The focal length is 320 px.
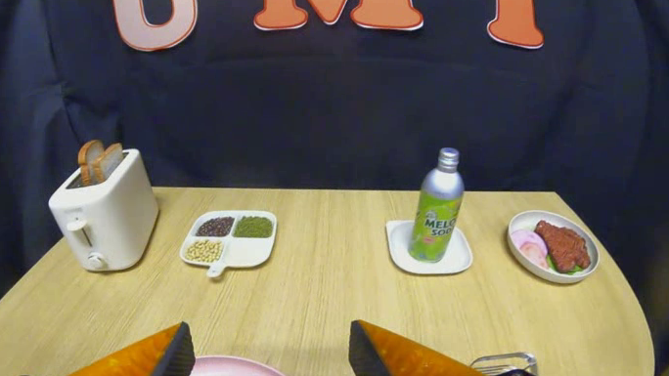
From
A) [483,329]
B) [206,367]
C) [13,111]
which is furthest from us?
[13,111]

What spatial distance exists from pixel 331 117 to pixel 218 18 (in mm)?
365

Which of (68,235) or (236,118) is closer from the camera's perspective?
(68,235)

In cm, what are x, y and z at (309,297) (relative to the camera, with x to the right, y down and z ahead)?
(-3.0, 17.1, 41.5)

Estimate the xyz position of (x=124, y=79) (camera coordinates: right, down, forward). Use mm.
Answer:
(-532, -341, 665)

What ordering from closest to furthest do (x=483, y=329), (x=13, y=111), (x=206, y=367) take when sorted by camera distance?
(x=206, y=367) → (x=483, y=329) → (x=13, y=111)

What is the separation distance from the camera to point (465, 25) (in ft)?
1.837

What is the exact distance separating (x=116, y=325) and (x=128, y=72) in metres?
0.699

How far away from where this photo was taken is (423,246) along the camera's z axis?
18.31 inches

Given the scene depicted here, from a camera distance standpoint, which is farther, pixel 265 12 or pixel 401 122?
pixel 401 122

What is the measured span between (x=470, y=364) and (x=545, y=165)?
65.5 centimetres

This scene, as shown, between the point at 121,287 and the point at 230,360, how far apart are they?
9.96 inches

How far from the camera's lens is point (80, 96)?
67.3cm

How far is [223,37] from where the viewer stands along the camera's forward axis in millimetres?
607

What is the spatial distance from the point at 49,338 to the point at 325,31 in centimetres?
80.1

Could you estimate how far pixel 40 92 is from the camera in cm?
56.6

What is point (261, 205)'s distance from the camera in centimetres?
64.2

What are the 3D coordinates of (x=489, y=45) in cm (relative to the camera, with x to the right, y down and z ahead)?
(35.7, -35.2, 57.7)

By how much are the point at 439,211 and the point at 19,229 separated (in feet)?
3.366

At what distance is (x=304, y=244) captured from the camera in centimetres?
52.6

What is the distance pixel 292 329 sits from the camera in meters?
0.362

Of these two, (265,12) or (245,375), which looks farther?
(265,12)

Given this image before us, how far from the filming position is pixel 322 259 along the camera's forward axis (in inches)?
19.36
